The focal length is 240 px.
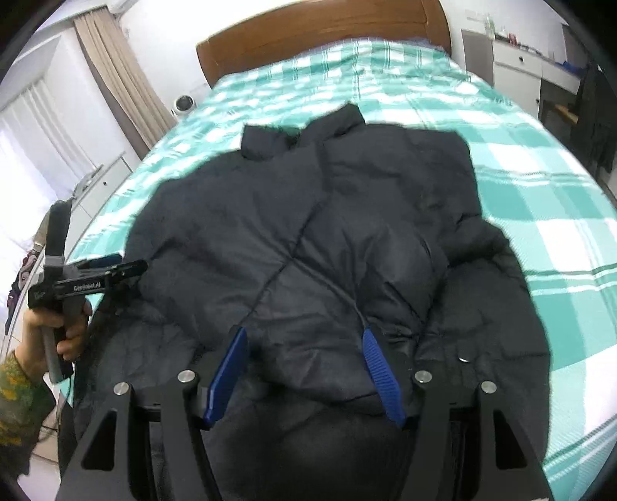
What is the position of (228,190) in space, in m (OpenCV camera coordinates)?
(-0.075, -0.074, 0.216)

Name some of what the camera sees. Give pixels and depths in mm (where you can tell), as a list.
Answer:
- bed [540, 185]
- dark puffy jacket [308, 239]: 150 mm

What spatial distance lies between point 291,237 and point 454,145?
0.23 m

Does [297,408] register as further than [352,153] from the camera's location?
No

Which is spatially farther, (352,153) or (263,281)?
(352,153)

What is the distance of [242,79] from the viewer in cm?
108.4

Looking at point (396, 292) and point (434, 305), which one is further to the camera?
point (434, 305)

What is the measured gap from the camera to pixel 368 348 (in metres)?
0.10

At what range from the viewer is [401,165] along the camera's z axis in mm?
195

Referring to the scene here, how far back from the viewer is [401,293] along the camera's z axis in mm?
113

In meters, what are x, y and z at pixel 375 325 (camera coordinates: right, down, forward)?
(0.033, 0.028, 0.104)

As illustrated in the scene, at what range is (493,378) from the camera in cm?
9.3

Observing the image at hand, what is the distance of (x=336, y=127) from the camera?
1.007 ft

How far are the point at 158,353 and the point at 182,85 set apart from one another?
2369 mm

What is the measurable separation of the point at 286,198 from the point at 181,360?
0.15 m

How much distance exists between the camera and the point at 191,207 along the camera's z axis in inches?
8.63

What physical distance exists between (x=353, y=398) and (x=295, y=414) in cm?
3.9

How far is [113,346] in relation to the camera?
7.43 inches
